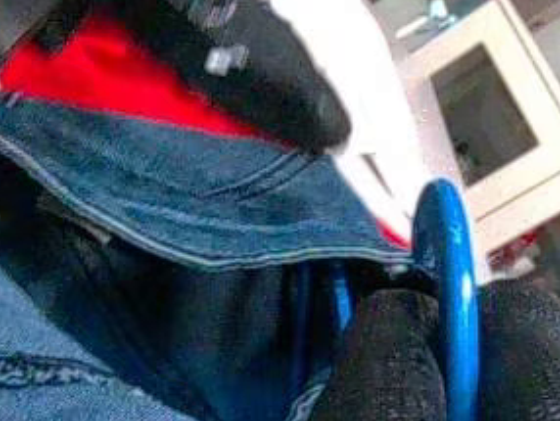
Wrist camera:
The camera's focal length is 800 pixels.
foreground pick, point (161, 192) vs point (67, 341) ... point (67, 341)
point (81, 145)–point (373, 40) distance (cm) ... 79.6
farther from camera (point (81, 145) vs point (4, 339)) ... point (81, 145)
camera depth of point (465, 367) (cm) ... 7.2
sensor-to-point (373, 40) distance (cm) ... 97.3
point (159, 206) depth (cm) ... 21.6
